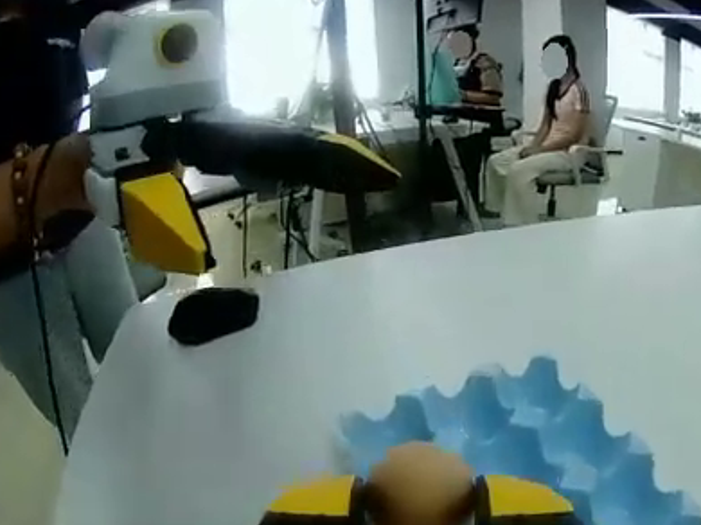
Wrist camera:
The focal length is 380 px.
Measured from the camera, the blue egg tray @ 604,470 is 0.139 m away.
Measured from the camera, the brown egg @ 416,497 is 0.091 m away.
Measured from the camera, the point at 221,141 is 0.196 m away.
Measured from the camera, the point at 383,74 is 3.957 m away.
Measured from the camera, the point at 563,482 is 0.128 m away.
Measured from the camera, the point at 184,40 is 0.164 m away.
